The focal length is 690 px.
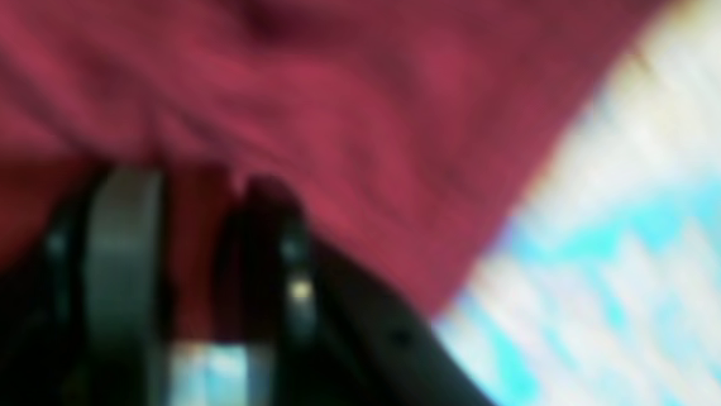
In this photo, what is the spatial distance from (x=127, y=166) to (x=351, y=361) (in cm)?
4.4

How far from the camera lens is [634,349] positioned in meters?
0.169

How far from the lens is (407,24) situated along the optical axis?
0.128 meters

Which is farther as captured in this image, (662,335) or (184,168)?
(662,335)

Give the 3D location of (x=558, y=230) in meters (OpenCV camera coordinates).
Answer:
(0.038, 0.006, 0.155)

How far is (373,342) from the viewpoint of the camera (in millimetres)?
80

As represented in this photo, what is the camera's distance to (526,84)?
148 millimetres

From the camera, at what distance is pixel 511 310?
0.150 metres

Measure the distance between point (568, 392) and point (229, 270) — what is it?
0.292 ft

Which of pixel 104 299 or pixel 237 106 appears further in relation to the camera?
pixel 237 106

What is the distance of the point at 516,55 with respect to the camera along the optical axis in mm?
147

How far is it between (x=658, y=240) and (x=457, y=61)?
66mm

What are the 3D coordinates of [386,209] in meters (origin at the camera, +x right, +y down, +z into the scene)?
(0.004, 0.001, 0.125)

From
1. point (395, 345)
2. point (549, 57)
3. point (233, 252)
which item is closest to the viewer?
point (395, 345)

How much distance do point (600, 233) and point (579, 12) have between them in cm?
4.5

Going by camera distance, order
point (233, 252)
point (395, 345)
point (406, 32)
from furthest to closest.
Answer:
point (406, 32), point (233, 252), point (395, 345)

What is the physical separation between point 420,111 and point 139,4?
2.07 inches

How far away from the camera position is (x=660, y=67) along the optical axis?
0.166 metres

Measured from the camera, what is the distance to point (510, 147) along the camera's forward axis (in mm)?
146

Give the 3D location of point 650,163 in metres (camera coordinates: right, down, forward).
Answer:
(0.059, -0.007, 0.166)

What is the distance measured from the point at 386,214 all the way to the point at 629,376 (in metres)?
0.078

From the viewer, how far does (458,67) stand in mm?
137

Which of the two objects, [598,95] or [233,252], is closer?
[233,252]
